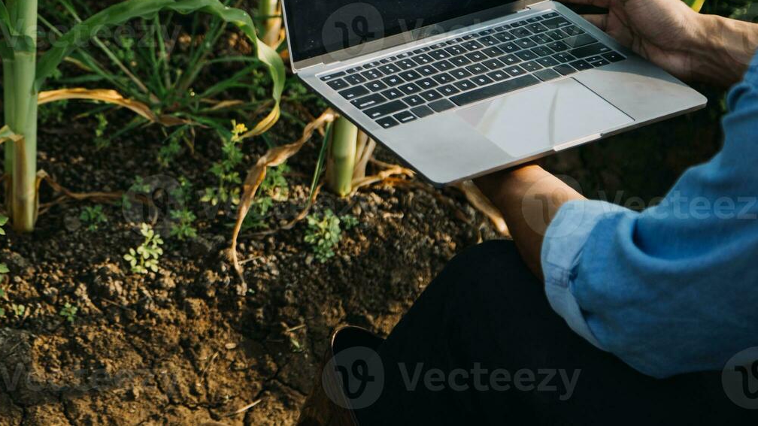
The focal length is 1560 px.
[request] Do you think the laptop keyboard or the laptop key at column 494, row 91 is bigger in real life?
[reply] The laptop keyboard is the bigger object.
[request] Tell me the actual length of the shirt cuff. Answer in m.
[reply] I'd guess 0.10 m.
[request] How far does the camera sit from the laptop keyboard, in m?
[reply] The laptop keyboard sits about 1.50 m away.
